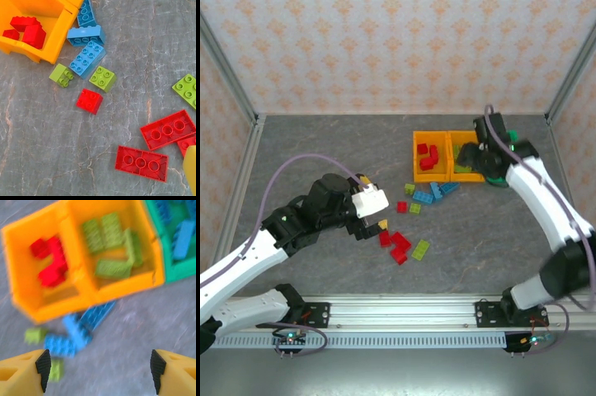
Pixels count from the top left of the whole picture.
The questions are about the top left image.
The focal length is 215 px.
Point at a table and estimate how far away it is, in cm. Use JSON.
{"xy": [175, 10], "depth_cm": 36.4}
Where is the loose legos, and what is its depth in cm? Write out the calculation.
Position in the image: (141, 163)
Endpoints: (116, 157), (166, 169)
Span in the image = sqrt((166 - 116)^2 + (169 - 157)^2) = 51 px
Physical span: about 6.3 cm
Depth = focal length * physical span / span in the image = 215 * 6.3 / 51 = 26.6 cm
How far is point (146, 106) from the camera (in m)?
0.320
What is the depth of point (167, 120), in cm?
28.6
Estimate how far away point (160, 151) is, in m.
0.290
